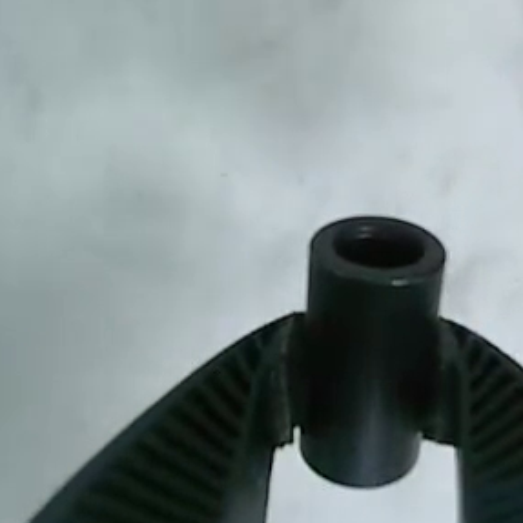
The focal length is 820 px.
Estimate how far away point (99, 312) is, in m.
0.18
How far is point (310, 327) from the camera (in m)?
0.12
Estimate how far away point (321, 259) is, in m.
0.12
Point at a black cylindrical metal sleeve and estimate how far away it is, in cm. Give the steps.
Pixel: (369, 338)
Endpoints: (357, 486), (378, 217)
Size in pixels = √((378 − 357)² + (486 − 217)²) = 270 px
Actual size ≈ 4.2 cm
Depth = focal length × actual size ÷ size in pixels = 820 × 4.2 ÷ 270 = 12.8 cm
